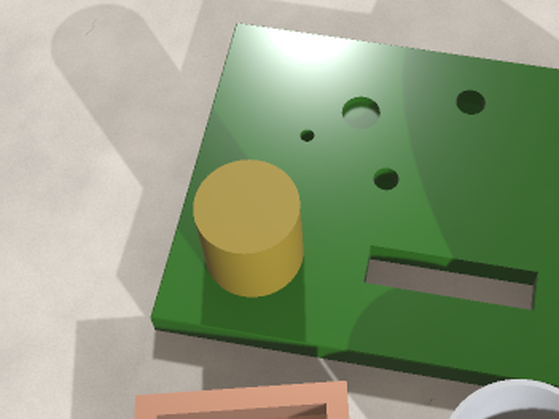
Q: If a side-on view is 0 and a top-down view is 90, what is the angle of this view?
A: approximately 62°
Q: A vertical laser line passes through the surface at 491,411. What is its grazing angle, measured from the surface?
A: approximately 7°
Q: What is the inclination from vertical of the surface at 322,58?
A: approximately 90°
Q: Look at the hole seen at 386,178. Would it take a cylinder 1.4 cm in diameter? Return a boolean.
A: false
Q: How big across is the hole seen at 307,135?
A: approximately 0.6 cm
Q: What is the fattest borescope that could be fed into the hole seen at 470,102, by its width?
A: approximately 1.2 cm
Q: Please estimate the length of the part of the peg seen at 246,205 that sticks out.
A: approximately 3.5 cm
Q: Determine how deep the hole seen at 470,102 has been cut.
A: approximately 0.8 cm
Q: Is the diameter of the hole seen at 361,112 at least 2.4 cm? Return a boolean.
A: false
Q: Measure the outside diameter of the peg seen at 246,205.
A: approximately 3.6 cm
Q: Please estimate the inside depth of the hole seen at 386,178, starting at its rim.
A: approximately 1.0 cm
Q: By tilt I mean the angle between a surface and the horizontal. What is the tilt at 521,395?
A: approximately 85°
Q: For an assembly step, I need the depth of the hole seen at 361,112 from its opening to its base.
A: approximately 0.3 cm
